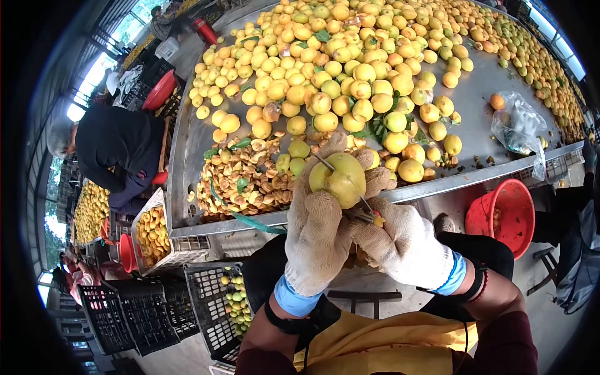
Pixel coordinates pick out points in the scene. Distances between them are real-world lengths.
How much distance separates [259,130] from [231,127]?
4.43 inches

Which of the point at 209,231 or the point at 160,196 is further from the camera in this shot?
the point at 160,196

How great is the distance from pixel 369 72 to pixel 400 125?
0.148 m

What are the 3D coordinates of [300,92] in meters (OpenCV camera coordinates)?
(-0.039, -0.228, 0.398)

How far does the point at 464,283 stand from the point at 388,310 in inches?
27.00

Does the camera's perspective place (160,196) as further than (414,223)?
Yes

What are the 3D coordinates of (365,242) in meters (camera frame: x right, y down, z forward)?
(0.047, 0.049, 0.177)

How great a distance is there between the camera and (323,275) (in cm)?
18.0

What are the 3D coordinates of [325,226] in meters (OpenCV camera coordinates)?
(0.007, 0.028, 0.155)

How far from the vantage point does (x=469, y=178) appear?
30.5 cm

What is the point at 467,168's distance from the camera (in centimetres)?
35.3

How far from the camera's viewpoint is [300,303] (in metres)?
0.206

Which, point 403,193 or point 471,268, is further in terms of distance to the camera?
point 403,193

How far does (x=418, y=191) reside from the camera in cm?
32.5

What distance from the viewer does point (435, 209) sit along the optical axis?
2.434 feet

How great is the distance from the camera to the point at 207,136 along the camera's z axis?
0.554m

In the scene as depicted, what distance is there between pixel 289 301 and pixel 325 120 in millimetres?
360

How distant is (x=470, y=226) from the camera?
606mm

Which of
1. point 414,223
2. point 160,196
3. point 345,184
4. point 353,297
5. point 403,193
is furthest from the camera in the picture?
point 160,196

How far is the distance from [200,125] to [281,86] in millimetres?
372

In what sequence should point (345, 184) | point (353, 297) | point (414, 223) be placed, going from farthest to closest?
point (353, 297) → point (414, 223) → point (345, 184)

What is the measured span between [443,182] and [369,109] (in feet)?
0.680

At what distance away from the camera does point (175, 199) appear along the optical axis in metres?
0.519
